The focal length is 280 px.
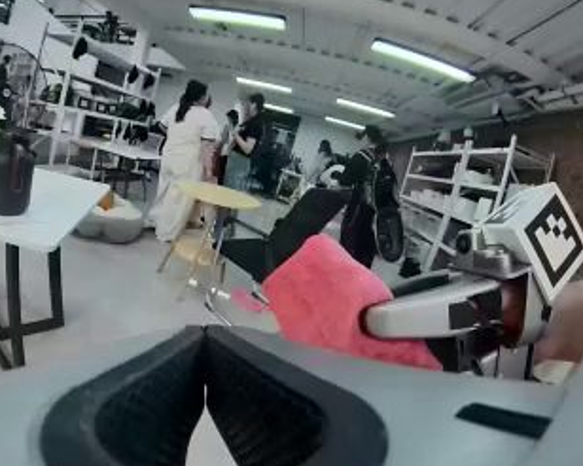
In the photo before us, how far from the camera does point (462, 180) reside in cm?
379.9

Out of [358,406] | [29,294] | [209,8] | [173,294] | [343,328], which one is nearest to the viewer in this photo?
[358,406]

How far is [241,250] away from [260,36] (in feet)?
13.022

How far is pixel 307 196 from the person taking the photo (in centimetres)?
149.2

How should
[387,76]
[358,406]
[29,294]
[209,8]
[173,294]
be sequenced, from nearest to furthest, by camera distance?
1. [358,406]
2. [29,294]
3. [173,294]
4. [209,8]
5. [387,76]

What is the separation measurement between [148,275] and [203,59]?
463.5 centimetres

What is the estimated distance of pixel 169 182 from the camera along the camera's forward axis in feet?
8.085

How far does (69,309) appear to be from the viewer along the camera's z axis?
123.1 centimetres

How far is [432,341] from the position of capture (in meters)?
0.235

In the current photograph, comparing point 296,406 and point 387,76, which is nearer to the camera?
point 296,406

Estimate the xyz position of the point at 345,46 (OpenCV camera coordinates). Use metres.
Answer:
(0.943, -2.680, 3.801)

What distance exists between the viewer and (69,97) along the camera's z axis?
2.368 meters

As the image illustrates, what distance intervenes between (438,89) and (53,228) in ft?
17.371

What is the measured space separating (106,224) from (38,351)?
1.280m

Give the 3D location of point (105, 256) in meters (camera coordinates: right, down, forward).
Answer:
(-1.382, 0.226, 1.864)

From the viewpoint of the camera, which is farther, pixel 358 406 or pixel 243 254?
pixel 243 254

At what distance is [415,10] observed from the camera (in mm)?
2500

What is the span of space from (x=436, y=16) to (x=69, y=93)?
4177 mm

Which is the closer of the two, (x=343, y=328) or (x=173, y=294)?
(x=343, y=328)

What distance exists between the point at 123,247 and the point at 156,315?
0.875 meters

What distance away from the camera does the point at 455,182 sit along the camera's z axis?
3.916 meters

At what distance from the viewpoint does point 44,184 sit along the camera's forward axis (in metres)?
0.787

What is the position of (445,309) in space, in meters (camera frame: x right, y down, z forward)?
(0.113, 0.057, 0.210)
